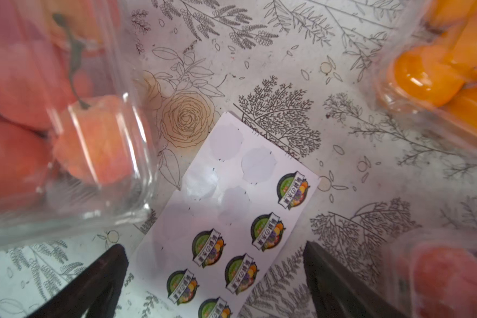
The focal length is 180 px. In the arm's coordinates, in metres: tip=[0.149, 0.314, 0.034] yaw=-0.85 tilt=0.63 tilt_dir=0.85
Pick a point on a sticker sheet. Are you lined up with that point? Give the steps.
Sticker sheet: pixel (209, 249)
Where the gripper would land if lowered straight down: (218, 241)
Offset right in the picture ≈ -0.006 m
Offset up in the picture ≈ -0.004 m
Picture right, in the arm's axes = (cos(yaw), sin(yaw)) = (cos(-0.85), sin(-0.85)) = (0.660, -0.751)
Picture up, in the arm's axes = (-sin(yaw), cos(yaw)) = (0.751, 0.660)
Move = offset right × picture right + offset up × picture up = -0.006 × (0.660, -0.751) + (-0.004) × (0.751, 0.660) = (-0.007, 0.002) m
New position = tip + move = (0.149, 0.314) + (-0.007, 0.002) = (0.142, 0.316) m
Length of the move = √((-0.007)² + 0.002²) = 0.007 m
Lined up (within 0.02 m)? 0.007 < 0.02, so yes
